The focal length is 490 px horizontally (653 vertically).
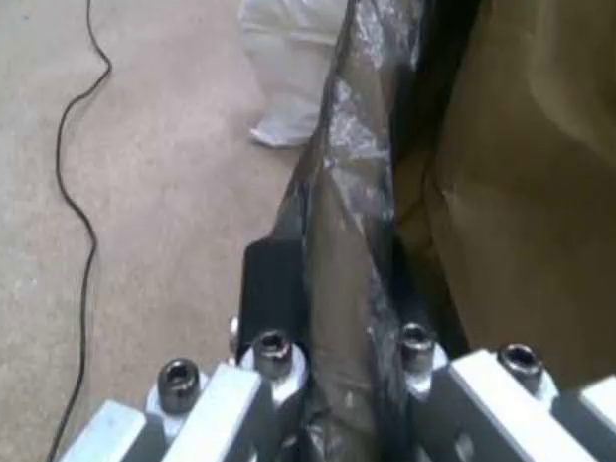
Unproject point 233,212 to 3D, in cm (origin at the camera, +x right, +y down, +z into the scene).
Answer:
(-12.8, -2.5, 84.0)

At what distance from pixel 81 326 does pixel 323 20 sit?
1.651 feet

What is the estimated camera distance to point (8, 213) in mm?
803

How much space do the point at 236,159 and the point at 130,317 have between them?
341 millimetres

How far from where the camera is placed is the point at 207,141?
96.9cm

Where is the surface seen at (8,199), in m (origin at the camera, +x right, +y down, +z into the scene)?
(-0.528, -0.042, 0.825)

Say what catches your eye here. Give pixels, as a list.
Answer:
- liner (355, 148)

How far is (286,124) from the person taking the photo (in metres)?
0.948

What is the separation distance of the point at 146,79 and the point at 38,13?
0.477 m

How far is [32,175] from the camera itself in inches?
34.24

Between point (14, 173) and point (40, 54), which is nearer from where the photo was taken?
point (14, 173)

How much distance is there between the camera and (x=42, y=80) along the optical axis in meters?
1.087

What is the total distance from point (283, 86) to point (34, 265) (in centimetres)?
48.7

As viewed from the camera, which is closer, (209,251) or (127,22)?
(209,251)

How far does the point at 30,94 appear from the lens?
104.6 cm

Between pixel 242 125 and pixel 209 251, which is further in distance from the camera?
pixel 242 125

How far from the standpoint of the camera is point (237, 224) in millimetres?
822

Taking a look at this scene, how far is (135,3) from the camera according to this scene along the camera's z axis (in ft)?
4.579
